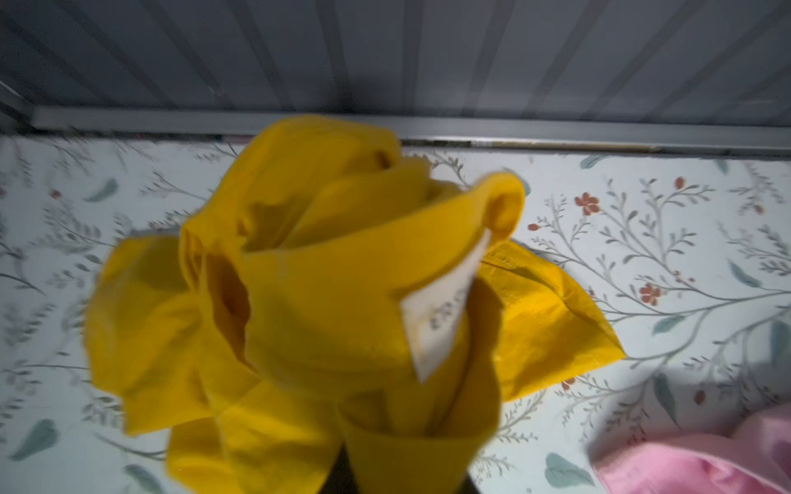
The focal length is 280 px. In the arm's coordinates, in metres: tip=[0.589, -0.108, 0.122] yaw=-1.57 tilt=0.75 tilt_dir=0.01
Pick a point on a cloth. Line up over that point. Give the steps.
Cloth: pixel (671, 469)
Spot straight below the gripper: (394, 369)
Gap right in the image ~ 0.175 m
Gap up in the image ~ -0.057 m
Image right, in the arm's axes = (cos(yaw), sin(yaw)) = (cos(-1.57), sin(-1.57)) = (0.001, -1.000)
Image up, in the arm's axes = (-sin(yaw), cos(yaw)) = (1.000, 0.001)
Move = gap right * image right + gap up * image up = 0.175 * (0.001, -1.000) + (-0.057) * (1.000, 0.001) = (-0.057, -0.175) m
New position = tip + move = (0.589, -0.108) + (-0.057, -0.175) = (0.532, -0.283) m
Distance to move = sqrt((-0.057)**2 + (-0.175)**2) = 0.184 m
Lined up before moving (within 0.02 m)? 0.184 >= 0.02, so no
